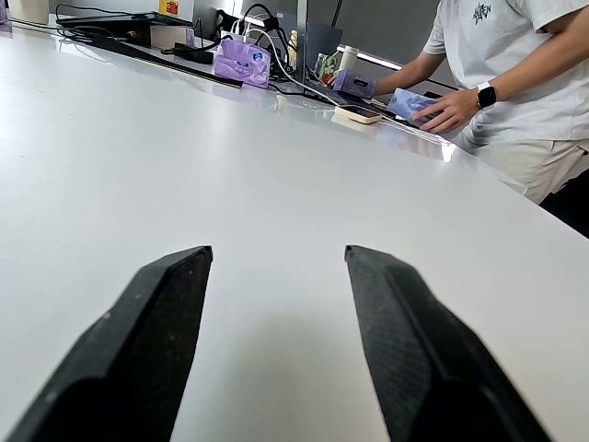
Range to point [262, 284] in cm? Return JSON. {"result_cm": 13.0}
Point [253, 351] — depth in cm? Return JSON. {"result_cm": 10.0}
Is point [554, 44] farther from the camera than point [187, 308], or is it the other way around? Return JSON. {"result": "point [554, 44]"}
